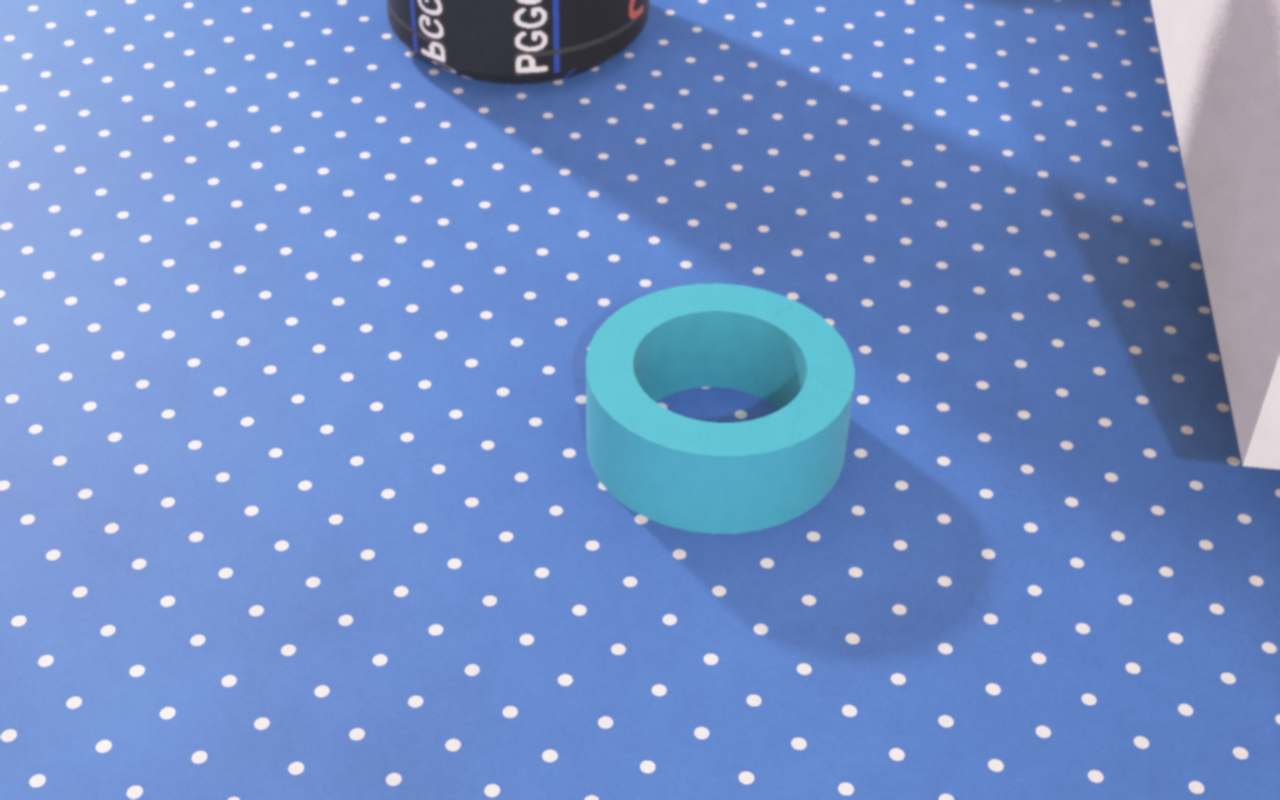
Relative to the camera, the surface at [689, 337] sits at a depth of 13.3 inches.
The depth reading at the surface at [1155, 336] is 14.2 inches.
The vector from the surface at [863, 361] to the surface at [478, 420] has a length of 3.1 inches.
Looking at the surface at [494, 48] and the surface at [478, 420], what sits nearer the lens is the surface at [478, 420].
